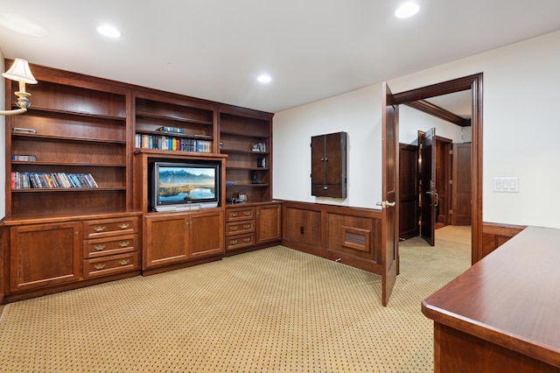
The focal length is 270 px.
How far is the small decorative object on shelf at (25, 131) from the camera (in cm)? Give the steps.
Endpoints: (11, 129), (37, 131)
Physical span ≈ 27.3 cm
Span in the image = √((37 - 11)² + (131 - 129)²) = 26 px
Distance = focal length · physical span / span in the image = 270 · 27.3 / 26 = 283.5 cm
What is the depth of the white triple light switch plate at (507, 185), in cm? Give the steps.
Endpoints: (493, 184), (518, 184)
Physical span ≈ 23.1 cm
Span in the image = 518 - 493 = 25 px
Distance = focal length · physical span / span in the image = 270 · 23.1 / 25 = 249.5 cm
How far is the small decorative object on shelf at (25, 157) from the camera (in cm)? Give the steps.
Endpoints: (11, 157), (36, 158)
Physical span ≈ 27.7 cm
Span in the image = √((36 - 11)² + (158 - 157)²) = 25 px
Distance = focal length · physical span / span in the image = 270 · 27.7 / 25 = 299.2 cm
